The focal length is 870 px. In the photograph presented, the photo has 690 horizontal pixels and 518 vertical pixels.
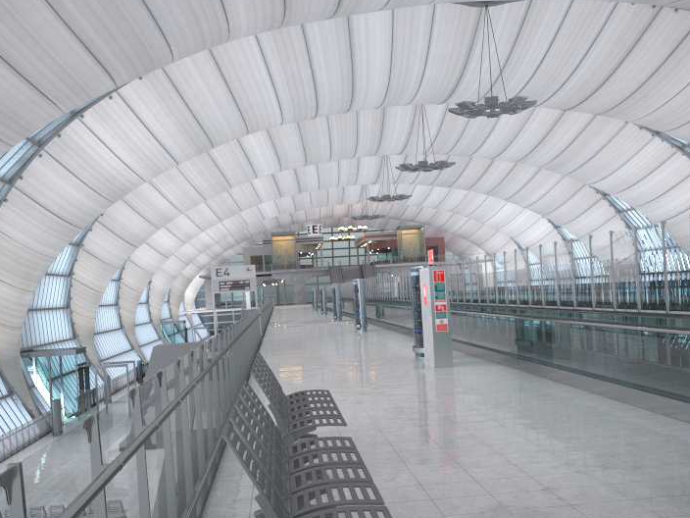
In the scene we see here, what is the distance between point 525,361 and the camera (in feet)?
45.4

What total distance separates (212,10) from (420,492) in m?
23.9

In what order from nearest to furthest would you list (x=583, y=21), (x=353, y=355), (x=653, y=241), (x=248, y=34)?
1. (x=653, y=241)
2. (x=353, y=355)
3. (x=248, y=34)
4. (x=583, y=21)

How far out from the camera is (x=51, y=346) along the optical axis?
56481mm

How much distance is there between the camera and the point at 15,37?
81.1 ft

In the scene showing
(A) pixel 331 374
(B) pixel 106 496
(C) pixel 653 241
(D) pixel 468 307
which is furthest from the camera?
(D) pixel 468 307

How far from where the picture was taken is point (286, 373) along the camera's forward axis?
16276 mm

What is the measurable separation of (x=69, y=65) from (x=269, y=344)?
10.4 meters

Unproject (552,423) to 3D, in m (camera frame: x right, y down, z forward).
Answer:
(2.12, 1.68, 8.78)

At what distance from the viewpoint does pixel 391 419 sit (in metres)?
9.73

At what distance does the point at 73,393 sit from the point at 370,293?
17.9 metres

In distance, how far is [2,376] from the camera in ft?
147

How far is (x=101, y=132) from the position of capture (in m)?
41.5

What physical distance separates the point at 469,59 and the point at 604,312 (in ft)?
105

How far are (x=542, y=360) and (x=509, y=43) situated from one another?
107ft

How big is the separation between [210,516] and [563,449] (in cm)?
318

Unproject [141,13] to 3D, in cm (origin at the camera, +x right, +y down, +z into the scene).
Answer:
(-601, -726, 2615)

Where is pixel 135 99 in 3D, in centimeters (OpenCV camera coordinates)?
(-969, -737, 4082)

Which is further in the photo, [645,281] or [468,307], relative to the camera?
[468,307]

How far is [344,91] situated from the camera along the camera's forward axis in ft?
149

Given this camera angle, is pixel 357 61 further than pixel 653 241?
Yes

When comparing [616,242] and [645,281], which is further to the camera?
[616,242]

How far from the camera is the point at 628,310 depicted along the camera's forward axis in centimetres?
1366
